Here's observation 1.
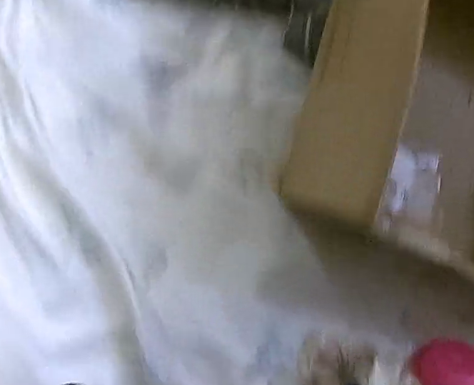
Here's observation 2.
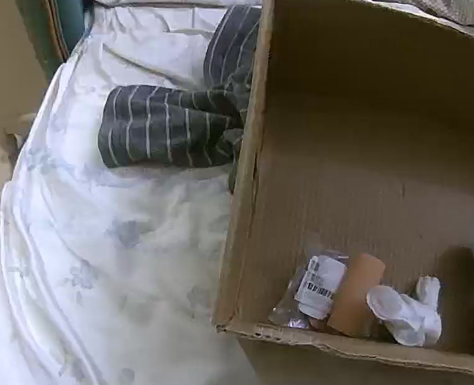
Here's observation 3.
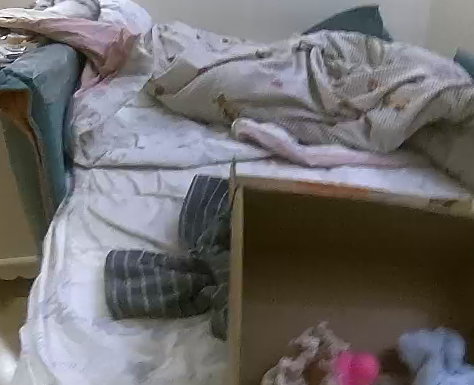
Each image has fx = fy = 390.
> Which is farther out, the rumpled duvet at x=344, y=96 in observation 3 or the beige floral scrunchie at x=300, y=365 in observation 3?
It's the rumpled duvet.
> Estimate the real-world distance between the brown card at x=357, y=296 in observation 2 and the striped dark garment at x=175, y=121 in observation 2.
approx 19.5 centimetres
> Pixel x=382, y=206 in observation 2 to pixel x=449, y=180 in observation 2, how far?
approx 6.5 centimetres
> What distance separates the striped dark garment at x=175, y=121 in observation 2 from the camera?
About 31.3 centimetres.
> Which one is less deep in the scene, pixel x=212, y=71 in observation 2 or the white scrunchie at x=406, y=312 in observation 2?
The white scrunchie at x=406, y=312 in observation 2 is closer to the camera.
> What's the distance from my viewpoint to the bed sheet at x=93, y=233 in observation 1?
That's 17.1 centimetres.
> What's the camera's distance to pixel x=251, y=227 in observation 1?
18.8 centimetres, roughly.
